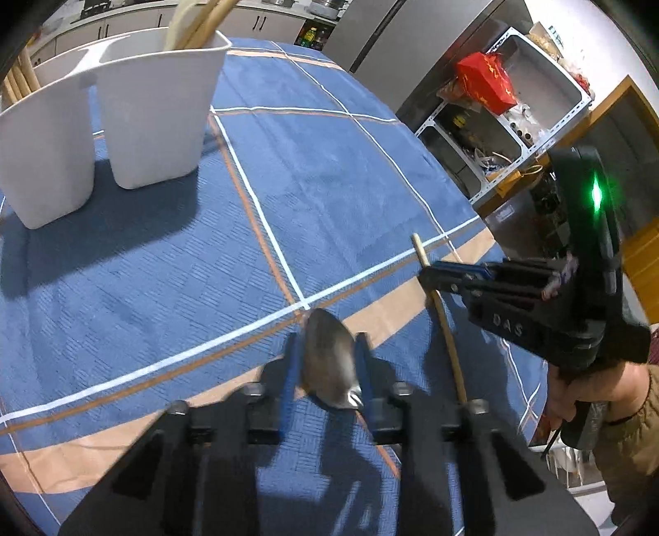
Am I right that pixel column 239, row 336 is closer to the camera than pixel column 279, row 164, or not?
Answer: Yes
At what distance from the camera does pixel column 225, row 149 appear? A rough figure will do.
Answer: 7 inches
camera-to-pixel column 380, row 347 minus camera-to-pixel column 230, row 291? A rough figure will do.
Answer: 1 inch
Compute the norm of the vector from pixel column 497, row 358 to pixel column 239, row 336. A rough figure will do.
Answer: 10 inches
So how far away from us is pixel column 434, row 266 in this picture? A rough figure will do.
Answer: 8 inches
